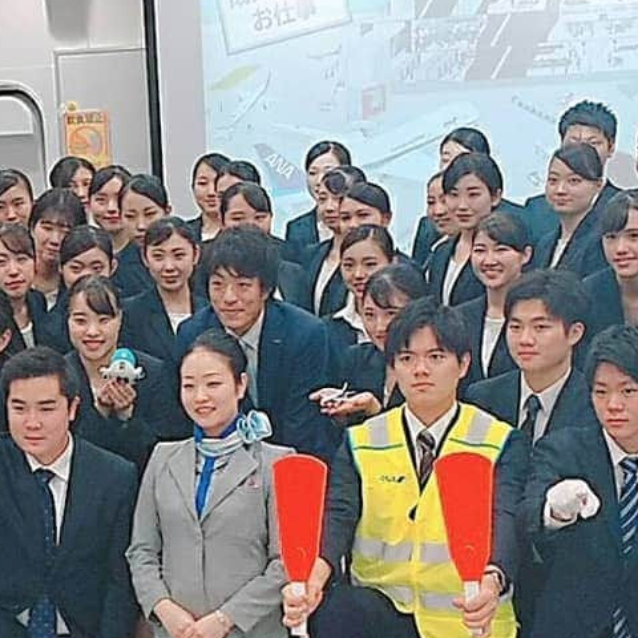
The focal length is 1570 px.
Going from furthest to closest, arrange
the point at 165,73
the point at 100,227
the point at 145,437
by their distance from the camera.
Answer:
the point at 165,73 > the point at 100,227 > the point at 145,437

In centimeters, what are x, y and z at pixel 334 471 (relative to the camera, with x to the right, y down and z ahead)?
(3, 34, 350)

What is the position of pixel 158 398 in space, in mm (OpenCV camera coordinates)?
(-408, 201, 3979)

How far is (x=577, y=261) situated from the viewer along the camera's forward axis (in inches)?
175

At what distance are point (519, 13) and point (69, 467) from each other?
4.92 metres

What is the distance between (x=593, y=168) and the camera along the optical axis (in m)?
4.61

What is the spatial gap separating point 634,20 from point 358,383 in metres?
4.15

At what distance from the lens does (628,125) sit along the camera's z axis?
25.6 ft

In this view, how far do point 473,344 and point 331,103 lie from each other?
4142mm

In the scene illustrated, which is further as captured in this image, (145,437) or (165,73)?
(165,73)

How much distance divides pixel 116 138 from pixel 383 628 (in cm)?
527

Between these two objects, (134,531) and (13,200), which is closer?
(134,531)

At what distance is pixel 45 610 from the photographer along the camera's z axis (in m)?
3.50

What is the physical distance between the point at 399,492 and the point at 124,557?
64 cm

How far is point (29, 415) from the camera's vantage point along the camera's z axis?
11.3ft

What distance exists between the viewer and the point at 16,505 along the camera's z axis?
3499 mm

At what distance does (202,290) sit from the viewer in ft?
15.0

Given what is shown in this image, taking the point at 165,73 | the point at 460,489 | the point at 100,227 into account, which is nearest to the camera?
the point at 460,489

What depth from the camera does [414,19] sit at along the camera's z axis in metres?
7.93

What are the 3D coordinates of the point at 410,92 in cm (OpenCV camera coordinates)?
(44, -112, 796)

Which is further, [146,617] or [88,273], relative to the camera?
[88,273]

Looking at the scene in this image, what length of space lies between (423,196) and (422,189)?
37 mm

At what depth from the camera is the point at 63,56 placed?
8.24 m
